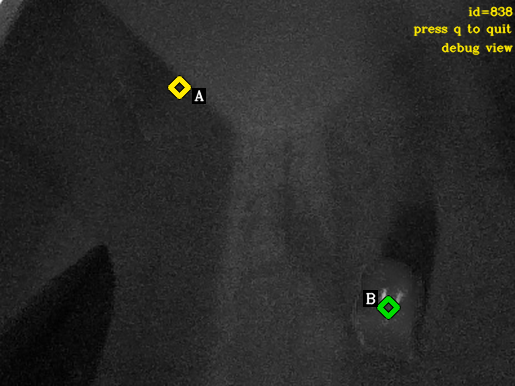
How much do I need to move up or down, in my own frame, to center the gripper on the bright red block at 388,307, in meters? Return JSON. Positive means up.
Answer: {"up_m": -0.137}
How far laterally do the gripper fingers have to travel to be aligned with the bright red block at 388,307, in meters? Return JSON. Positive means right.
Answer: {"right_m": 0.046}
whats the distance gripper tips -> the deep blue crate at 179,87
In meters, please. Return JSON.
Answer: {"answer_m": 0.319}
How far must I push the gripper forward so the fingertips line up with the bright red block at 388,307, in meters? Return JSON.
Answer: {"answer_m": 0.116}
